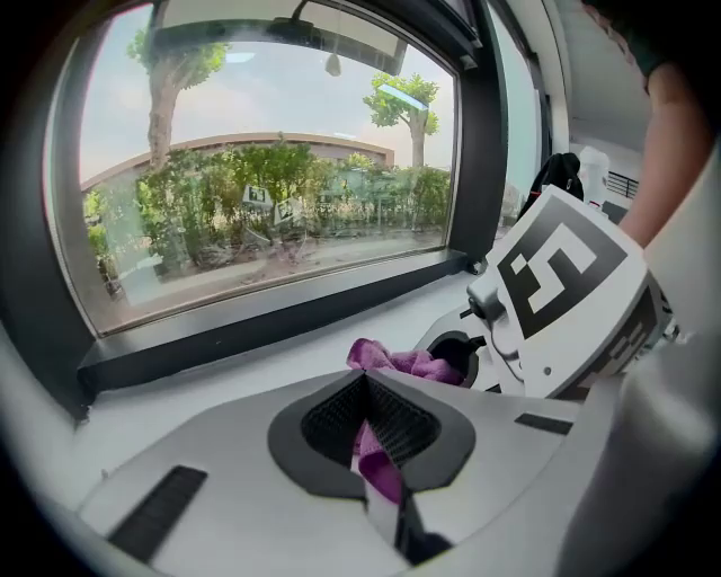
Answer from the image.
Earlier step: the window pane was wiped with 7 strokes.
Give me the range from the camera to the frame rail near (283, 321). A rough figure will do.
215 millimeters
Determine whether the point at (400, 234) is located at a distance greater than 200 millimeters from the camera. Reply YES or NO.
YES
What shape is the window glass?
It is roughly rectangular with rounded corners, and looks curved through the lens.
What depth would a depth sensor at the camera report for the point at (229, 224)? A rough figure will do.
208 millimeters
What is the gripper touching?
It is touching a purple cloth.
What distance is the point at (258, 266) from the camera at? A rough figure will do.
254 millimeters
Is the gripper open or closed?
The gripper looks closed, with its fingertips together.
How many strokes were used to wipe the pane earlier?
7 strokes
